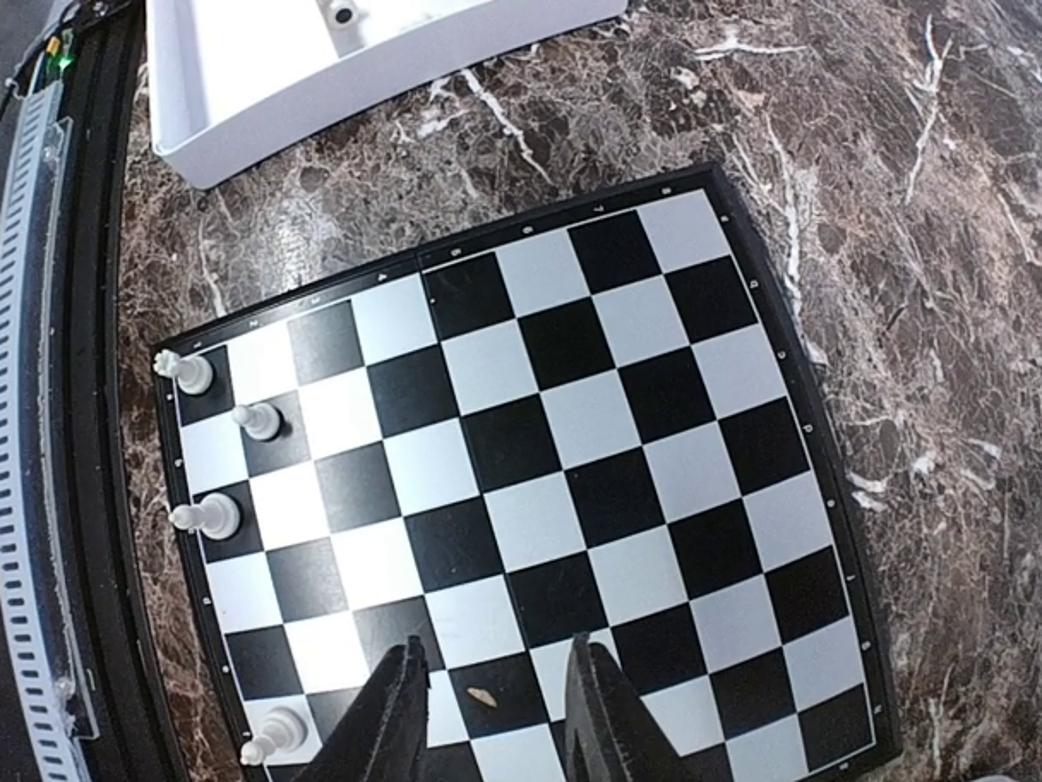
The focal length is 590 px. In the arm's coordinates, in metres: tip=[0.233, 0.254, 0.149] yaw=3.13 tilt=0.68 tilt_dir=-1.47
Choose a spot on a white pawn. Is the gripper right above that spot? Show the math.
White pawn: pixel (215, 515)
Spot straight below the gripper: (527, 584)
Error right in the image ≈ -0.128 m
Error up in the image ≈ 0.023 m
Image right, in the arm's axes = (cos(yaw), sin(yaw)) = (cos(3.13), sin(3.13)) = (-1.000, 0.012)
Image up, in the arm's axes = (-sin(yaw), cos(yaw)) = (-0.012, -1.000)
Move = error right · image right + error up · image up = -0.128 · (-1.000, 0.012) + 0.023 · (-0.012, -1.000) = (0.128, -0.025) m
New position = tip + move = (0.233, 0.254) + (0.128, -0.025) = (0.361, 0.229) m
Length of the move = √(0.128² + (-0.025)²) = 0.130 m
Lined up (within 0.02 m)? 0.130 ≥ 0.02, so no
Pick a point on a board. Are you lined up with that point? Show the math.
Board: pixel (554, 434)
Spot straight below the gripper: (527, 584)
Error right in the image ≈ 0.010 m
Error up in the image ≈ 0.057 m
Image right, in the arm's axes = (cos(yaw), sin(yaw)) = (cos(3.13), sin(3.13)) = (-1.000, 0.012)
Image up, in the arm's axes = (-sin(yaw), cos(yaw)) = (-0.012, -1.000)
Move = error right · image right + error up · image up = 0.010 · (-1.000, 0.012) + 0.057 · (-0.012, -1.000) = (-0.011, -0.057) m
New position = tip + move = (0.233, 0.254) + (-0.011, -0.057) = (0.222, 0.197) m
Length of the move = √((-0.011)² + (-0.057)²) = 0.058 m
Lined up (within 0.02 m)? 0.058 ≥ 0.02, so no
